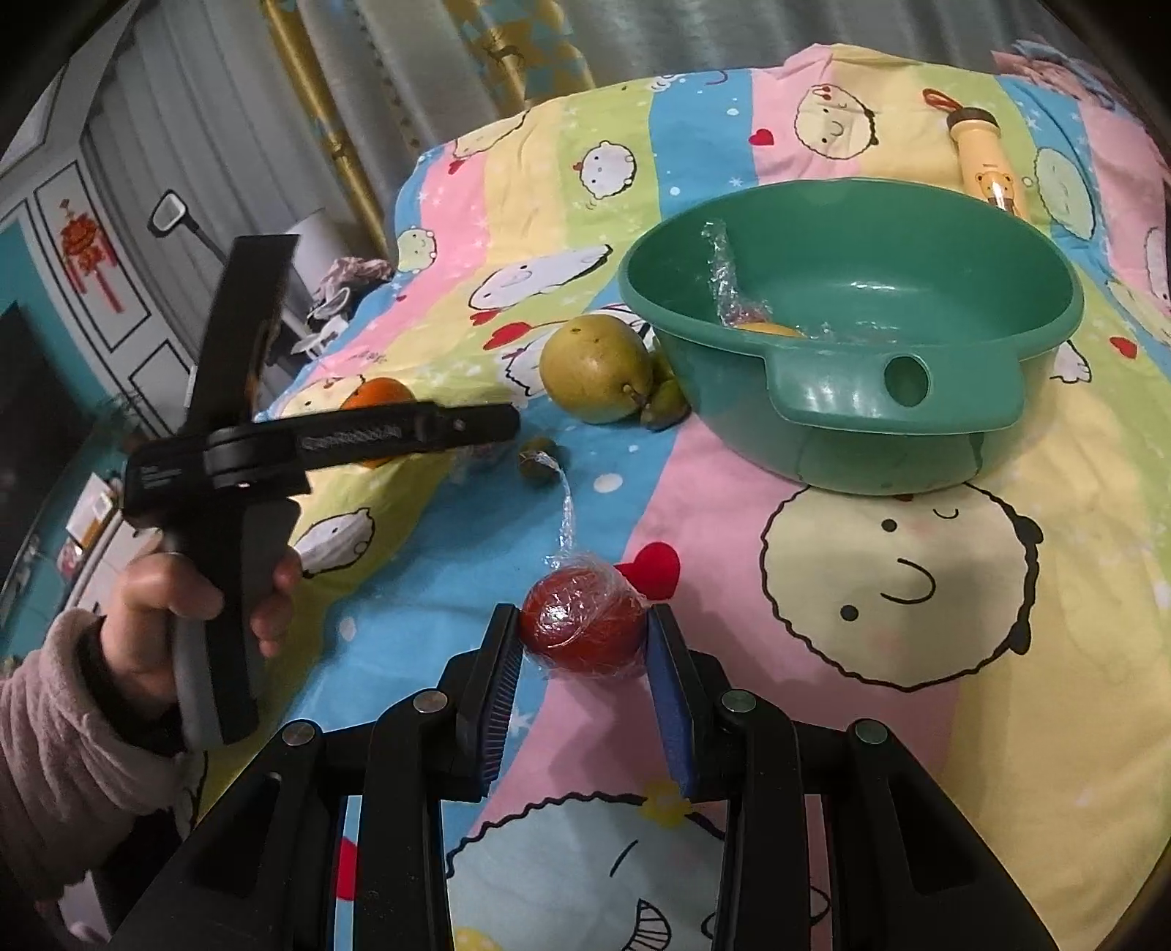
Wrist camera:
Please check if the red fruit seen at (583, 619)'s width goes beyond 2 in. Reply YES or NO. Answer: NO
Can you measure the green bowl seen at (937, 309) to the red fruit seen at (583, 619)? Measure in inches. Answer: 10.0
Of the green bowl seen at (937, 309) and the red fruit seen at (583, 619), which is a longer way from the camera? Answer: green bowl
